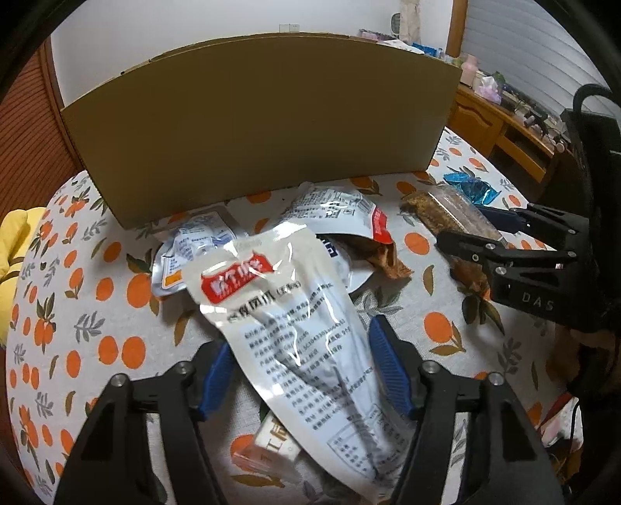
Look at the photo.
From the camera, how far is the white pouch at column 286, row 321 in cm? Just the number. 10.6
